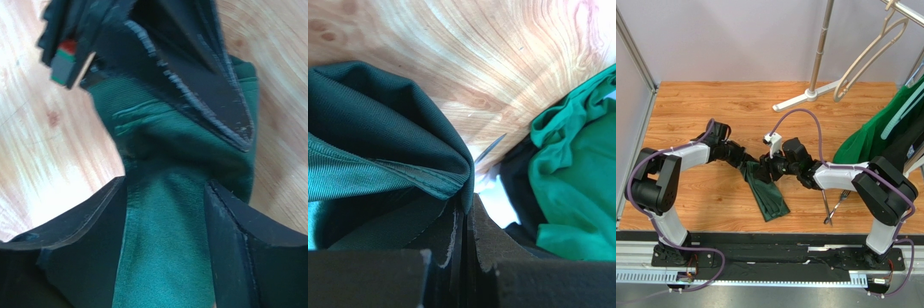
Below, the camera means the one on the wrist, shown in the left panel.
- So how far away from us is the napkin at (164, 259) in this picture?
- Around 18.6cm.
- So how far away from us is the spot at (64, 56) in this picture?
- Around 11.8cm.
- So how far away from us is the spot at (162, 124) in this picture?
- Around 14.6cm.
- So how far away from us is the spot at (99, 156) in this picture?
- Around 24.1cm.
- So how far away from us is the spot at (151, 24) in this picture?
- Around 11.4cm.
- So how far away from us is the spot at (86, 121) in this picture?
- Around 25.3cm.
